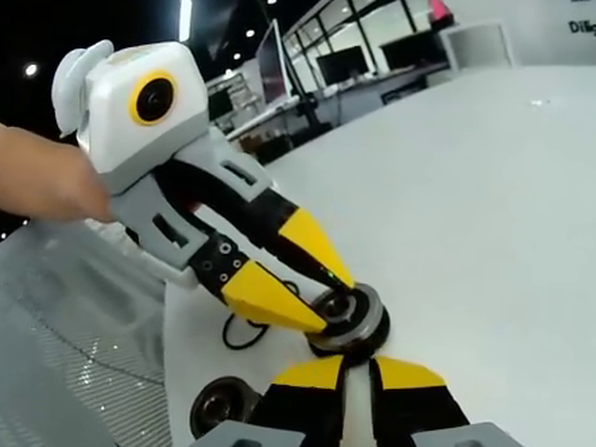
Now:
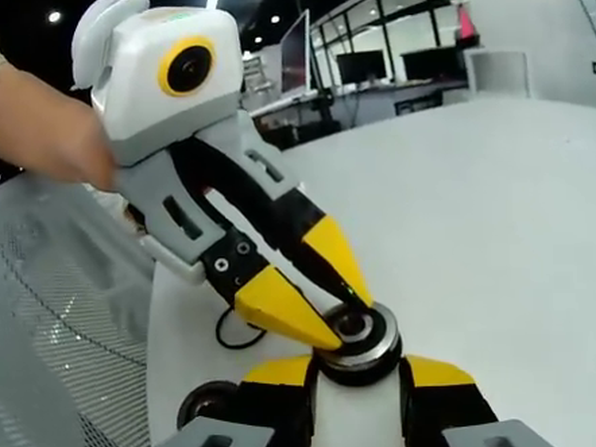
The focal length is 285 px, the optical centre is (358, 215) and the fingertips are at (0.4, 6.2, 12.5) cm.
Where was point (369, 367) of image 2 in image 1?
[356, 344]
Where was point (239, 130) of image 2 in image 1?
[212, 145]
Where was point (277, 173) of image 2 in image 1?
[250, 177]
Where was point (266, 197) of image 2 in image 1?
[242, 201]
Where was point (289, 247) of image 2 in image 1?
[270, 243]
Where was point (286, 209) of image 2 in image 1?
[262, 209]
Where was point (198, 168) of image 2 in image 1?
[182, 185]
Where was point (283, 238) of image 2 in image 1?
[263, 235]
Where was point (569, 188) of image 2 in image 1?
[551, 147]
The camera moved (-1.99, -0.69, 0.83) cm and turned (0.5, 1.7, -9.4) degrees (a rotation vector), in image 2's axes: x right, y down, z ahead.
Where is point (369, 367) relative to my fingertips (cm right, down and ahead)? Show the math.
In image 1: (356, 344)
Lens distortion: too large to triangulate
Estimated depth ≈ 11.0 cm
Right of the camera ≈ 0.5 cm
Down from the camera ≈ 6.5 cm
Offset = (right, down, depth) - fingertips = (0.5, 6.5, 11.0) - (0.4, 6.2, 12.5) = (0.1, 0.3, -1.5) cm
Is that point where the fingertips would close? yes
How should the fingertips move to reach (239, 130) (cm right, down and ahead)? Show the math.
In image 1: (212, 145)
Lens distortion: too large to triangulate
Estimated depth ≈ 13.5 cm
Right of the camera ≈ -6.2 cm
Down from the camera ≈ -4.4 cm
Offset = (right, down, depth) - fingertips = (-6.2, -4.4, 13.5) - (0.4, 6.2, 12.5) = (-6.6, -10.6, 1.0) cm
Is that point where the fingertips would close? no
